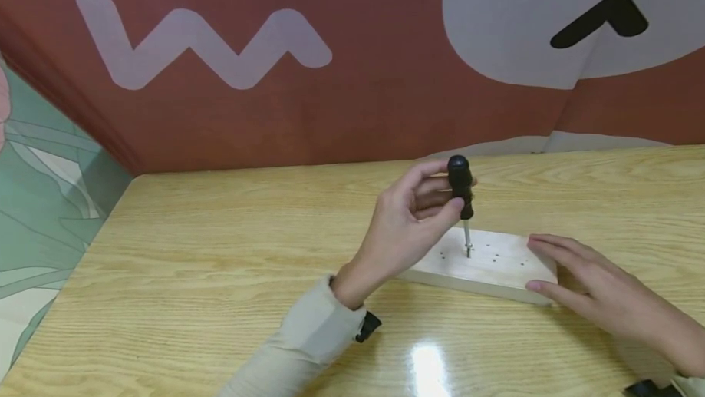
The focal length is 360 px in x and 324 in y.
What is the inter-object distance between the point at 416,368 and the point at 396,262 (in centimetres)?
17.5

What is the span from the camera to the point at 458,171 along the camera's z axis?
31.9cm

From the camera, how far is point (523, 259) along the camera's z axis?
431 mm

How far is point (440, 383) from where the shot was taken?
0.391m

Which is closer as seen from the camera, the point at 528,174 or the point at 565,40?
the point at 565,40

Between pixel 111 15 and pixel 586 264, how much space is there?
0.584m

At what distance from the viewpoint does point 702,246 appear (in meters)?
0.444

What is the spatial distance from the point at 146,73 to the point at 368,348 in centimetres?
47.2

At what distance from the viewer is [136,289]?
537mm

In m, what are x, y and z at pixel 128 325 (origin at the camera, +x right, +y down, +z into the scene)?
(-0.309, 0.194, 0.500)

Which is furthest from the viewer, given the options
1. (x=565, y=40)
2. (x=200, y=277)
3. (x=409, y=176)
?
(x=200, y=277)

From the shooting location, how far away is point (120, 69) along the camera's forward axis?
18.31 inches

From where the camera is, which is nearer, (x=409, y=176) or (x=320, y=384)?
(x=409, y=176)

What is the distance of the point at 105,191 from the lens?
0.642m

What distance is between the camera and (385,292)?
0.466 metres

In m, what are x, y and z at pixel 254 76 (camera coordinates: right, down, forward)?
(-0.124, -0.171, 0.461)

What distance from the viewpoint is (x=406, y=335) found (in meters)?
0.431

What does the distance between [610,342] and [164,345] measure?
20.92 inches

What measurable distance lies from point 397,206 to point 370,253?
0.054 m

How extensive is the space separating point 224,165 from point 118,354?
0.364 meters

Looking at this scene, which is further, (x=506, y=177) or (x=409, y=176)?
(x=506, y=177)

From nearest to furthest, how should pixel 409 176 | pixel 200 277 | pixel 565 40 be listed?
pixel 409 176 → pixel 565 40 → pixel 200 277

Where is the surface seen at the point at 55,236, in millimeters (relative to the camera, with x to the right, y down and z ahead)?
(-442, 63, 541)
